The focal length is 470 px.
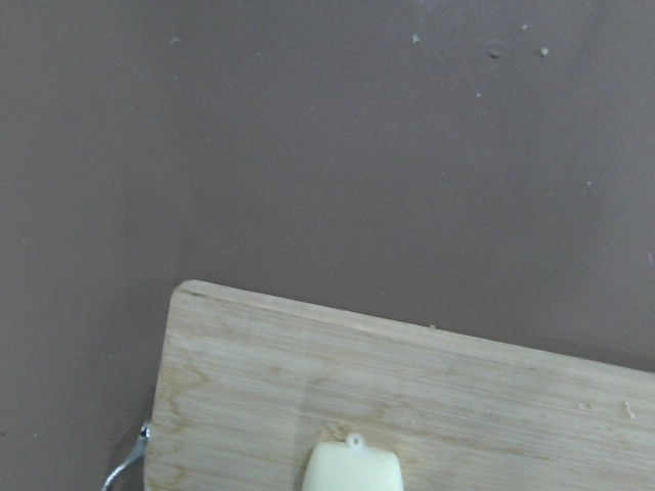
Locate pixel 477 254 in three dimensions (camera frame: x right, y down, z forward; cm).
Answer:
(6.2, 0.4, 19.8)

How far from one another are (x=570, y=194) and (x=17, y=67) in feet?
0.76

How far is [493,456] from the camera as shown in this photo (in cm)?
18.7

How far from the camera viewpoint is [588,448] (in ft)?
0.61

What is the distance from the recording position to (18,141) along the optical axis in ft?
0.65

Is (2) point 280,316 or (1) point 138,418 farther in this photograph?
(1) point 138,418

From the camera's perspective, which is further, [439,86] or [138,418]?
[138,418]

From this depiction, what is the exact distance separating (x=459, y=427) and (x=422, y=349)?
0.113ft

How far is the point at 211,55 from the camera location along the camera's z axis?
0.625ft

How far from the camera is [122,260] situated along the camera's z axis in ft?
0.66

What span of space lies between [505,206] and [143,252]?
0.15m

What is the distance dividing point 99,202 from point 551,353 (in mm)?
197

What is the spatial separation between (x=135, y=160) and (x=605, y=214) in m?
0.20

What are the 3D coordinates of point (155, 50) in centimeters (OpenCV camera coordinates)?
(-7.0, -7.8, 19.1)

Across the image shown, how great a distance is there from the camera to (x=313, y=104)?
192 mm

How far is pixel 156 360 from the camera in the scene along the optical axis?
0.21 meters

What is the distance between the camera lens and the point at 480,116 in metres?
0.19

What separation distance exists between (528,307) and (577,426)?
49 millimetres

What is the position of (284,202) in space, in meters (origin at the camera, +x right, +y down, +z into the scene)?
(-0.019, -0.018, 0.197)

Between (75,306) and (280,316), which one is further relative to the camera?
(75,306)

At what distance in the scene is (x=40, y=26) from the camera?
19.0 cm
